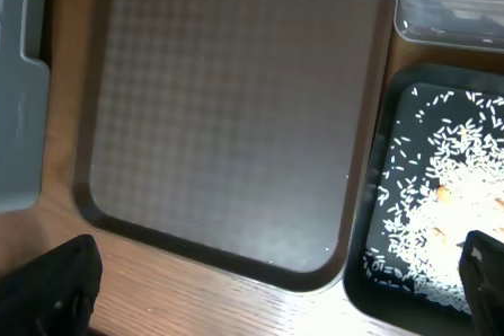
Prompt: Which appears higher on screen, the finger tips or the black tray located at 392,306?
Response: The finger tips.

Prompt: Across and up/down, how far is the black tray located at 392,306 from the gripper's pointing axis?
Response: Right: 9.3 cm, down: 17.1 cm.

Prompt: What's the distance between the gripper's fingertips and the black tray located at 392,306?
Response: 23.5 cm.

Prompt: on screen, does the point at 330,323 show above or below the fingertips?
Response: Below.

